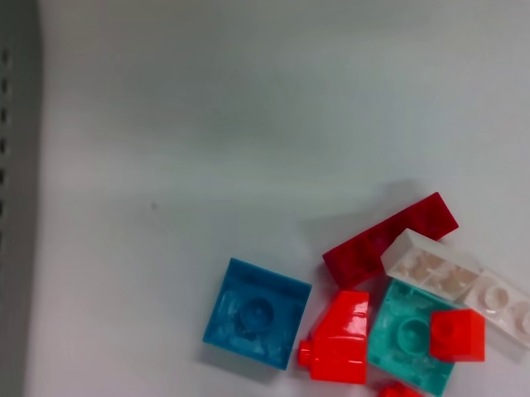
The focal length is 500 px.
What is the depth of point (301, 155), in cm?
19.9
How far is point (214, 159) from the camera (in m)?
0.199
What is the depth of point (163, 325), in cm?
19.0
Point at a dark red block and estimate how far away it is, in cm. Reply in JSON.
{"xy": [389, 239], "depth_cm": 18.7}
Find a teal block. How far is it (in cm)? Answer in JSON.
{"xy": [410, 338], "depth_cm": 18.0}
